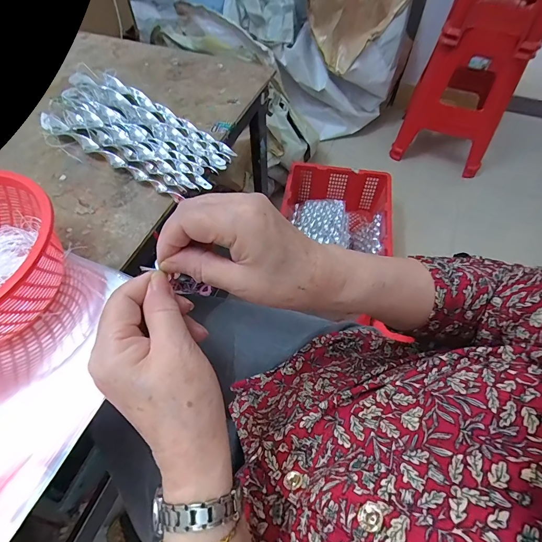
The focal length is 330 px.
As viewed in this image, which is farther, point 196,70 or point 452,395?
point 196,70

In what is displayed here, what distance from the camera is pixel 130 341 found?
0.19 metres

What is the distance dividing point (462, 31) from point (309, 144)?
699 mm

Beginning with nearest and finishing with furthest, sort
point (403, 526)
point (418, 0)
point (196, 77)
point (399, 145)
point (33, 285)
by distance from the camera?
point (403, 526) < point (33, 285) < point (196, 77) < point (418, 0) < point (399, 145)

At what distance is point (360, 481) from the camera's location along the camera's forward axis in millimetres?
206

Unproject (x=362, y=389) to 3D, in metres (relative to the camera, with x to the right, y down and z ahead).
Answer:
(0.075, 0.097, 0.271)

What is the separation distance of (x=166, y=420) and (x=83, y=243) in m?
0.28

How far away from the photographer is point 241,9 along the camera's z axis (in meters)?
1.45

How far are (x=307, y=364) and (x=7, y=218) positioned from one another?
37.1 centimetres

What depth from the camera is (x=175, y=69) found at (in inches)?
23.24

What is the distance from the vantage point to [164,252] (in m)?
0.22

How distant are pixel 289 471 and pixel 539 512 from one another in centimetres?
15.3

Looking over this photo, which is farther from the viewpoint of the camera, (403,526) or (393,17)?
(393,17)

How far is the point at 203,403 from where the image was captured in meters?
0.19

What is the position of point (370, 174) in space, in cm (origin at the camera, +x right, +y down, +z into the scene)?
(38.6, -37.4, 128.1)

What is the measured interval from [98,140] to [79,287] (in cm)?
23.9

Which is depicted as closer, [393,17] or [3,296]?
[3,296]

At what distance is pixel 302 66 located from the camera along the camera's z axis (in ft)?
4.75

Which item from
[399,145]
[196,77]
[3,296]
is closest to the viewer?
[3,296]

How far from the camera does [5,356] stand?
0.32m

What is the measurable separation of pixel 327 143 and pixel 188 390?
5.584 ft

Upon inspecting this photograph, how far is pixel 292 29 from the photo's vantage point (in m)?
1.37

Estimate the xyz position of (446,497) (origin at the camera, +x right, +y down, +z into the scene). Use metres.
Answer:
(0.097, 0.125, 0.183)
